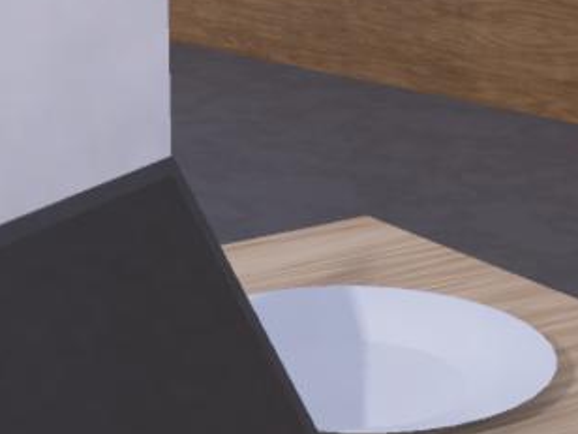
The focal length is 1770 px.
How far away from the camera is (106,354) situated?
2.510 feet

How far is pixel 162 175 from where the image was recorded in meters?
0.846

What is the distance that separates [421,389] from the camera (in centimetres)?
100.9

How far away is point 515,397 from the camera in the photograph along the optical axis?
96.1 cm

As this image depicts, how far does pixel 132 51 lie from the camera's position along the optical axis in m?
1.558
